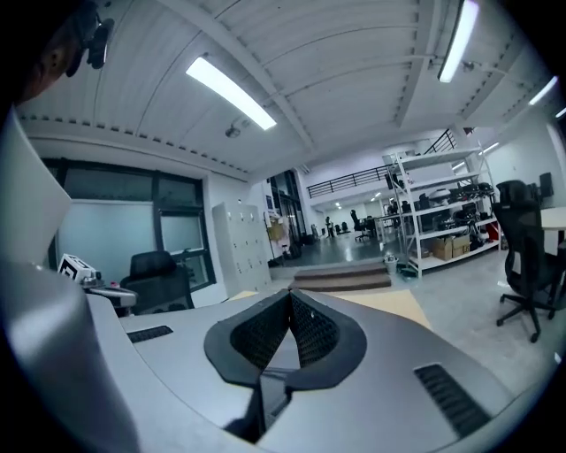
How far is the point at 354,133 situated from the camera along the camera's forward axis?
227.9 centimetres

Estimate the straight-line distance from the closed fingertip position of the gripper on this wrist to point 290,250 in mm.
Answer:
4100

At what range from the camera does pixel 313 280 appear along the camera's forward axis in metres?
2.453

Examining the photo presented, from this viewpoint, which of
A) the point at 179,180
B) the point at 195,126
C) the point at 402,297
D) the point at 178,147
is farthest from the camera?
the point at 179,180

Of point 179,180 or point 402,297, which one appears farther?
point 179,180

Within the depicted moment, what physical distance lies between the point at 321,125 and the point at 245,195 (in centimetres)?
238.4

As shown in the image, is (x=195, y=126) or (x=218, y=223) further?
(x=218, y=223)

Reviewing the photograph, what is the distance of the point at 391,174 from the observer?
2.083 m

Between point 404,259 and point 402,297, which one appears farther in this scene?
point 404,259

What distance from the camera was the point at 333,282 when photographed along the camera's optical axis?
216.3cm

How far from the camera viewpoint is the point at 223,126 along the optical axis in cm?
164.8

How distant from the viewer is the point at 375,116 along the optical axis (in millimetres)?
1816

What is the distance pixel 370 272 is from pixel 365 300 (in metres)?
1.952

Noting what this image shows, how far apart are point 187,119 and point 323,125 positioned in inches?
86.74

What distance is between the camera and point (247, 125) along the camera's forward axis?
177.1 centimetres

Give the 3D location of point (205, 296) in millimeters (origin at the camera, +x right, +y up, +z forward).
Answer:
(-1519, -1280, 2008)

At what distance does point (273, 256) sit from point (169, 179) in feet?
10.066

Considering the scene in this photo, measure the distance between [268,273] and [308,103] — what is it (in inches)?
125.25

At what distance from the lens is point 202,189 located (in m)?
2.469

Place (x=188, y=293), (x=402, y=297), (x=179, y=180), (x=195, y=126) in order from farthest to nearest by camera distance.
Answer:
1. (x=179, y=180)
2. (x=195, y=126)
3. (x=188, y=293)
4. (x=402, y=297)

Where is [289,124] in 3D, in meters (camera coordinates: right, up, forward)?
(-0.007, 1.715, 1.942)

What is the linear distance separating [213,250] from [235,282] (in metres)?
0.777

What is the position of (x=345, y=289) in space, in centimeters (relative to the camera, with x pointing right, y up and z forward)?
(89.4, -103.6, 195.5)

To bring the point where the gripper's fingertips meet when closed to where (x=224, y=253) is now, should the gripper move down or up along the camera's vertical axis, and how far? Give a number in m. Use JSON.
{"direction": "down", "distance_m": 0.438}

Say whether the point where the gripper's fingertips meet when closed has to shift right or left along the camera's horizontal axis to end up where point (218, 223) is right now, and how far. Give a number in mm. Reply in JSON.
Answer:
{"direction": "left", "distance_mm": 1275}

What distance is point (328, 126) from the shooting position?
6.915ft

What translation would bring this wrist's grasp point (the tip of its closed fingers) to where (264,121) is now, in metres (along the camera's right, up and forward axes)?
(-0.307, 1.352, 1.300)
